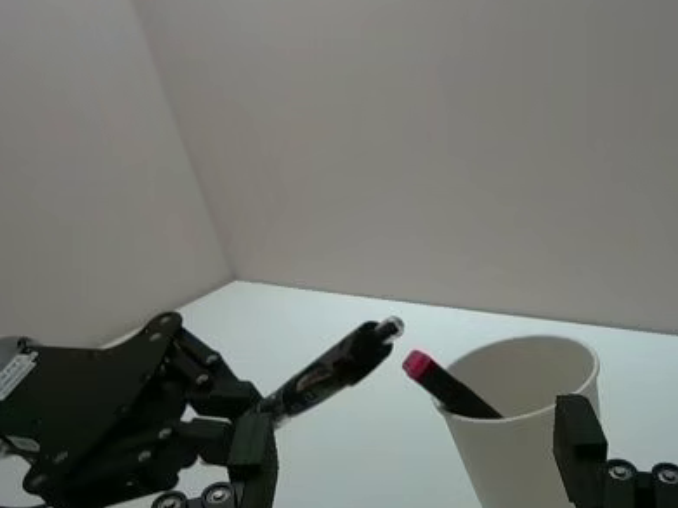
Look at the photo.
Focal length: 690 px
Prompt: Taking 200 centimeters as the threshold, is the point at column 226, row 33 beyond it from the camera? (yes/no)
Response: No

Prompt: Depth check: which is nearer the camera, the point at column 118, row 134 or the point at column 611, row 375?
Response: point at column 611, row 375

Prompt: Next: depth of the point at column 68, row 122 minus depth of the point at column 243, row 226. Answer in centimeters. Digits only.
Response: -17.5

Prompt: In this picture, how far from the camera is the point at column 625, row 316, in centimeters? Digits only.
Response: 60.5

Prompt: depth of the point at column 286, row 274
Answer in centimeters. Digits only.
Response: 106.6

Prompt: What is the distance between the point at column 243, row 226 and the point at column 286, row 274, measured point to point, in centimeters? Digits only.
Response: 10.9

